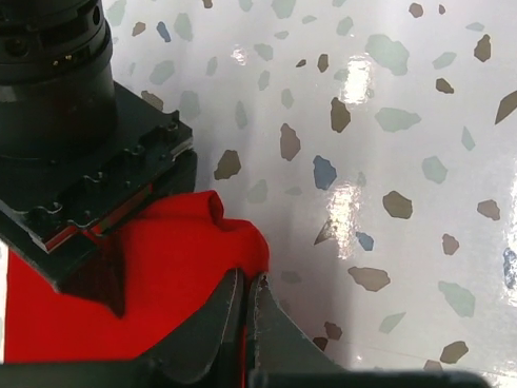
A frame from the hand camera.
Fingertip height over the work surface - 77 millimeters
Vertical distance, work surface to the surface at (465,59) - 0 millimeters
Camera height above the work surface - 217 millimeters
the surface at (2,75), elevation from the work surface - 131 millimeters
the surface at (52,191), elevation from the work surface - 103 millimeters
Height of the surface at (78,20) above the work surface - 122 millimeters
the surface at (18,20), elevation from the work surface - 137 millimeters
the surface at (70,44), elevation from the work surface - 121 millimeters
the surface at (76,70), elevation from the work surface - 115 millimeters
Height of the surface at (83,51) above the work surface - 115 millimeters
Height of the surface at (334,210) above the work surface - 0 millimeters
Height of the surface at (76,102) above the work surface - 108 millimeters
